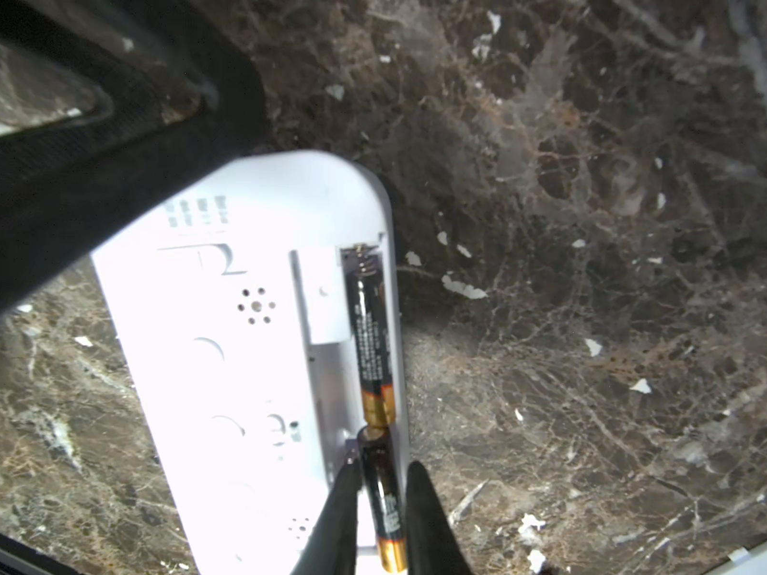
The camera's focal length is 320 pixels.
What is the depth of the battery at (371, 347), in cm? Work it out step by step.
True size: about 4.8 cm
Edge pixels: (359, 245), (382, 427)
Size in pixels = sqrt((382 - 359)^2 + (427 - 245)^2) = 183 px
Distance = focal length * true size / size in pixels = 320 * 4.8 / 183 = 8.4 cm
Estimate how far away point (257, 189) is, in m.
0.074
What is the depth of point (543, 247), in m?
0.120
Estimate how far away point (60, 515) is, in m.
0.170
